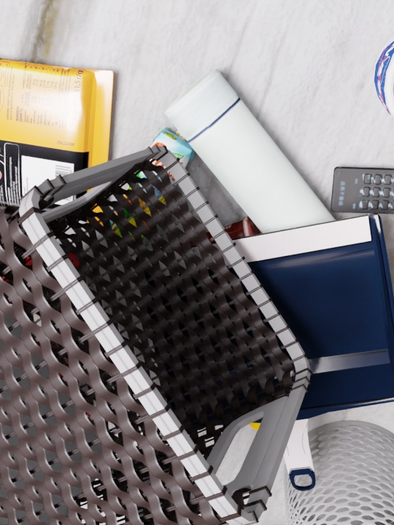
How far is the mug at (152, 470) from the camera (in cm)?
79.9
